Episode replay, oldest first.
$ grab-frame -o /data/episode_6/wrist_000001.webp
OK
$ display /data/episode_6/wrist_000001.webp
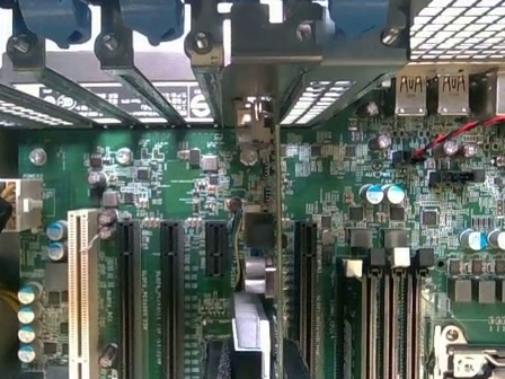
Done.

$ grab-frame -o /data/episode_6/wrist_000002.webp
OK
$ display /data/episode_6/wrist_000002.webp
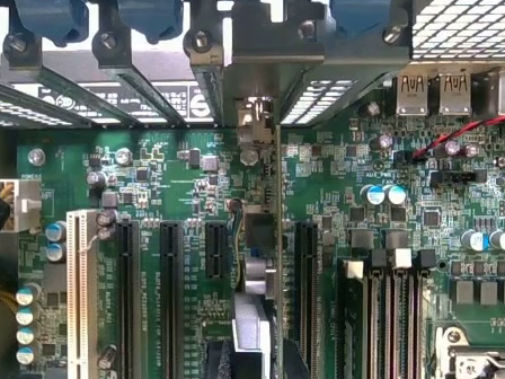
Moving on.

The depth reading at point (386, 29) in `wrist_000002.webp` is 0.096 m.
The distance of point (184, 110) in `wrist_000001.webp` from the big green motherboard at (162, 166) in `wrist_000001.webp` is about 0.029 m.
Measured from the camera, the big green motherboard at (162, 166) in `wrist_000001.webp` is 0.207 m away.
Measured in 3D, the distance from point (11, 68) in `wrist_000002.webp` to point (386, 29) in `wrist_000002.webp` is 0.084 m.
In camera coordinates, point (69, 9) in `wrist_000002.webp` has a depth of 0.082 m.
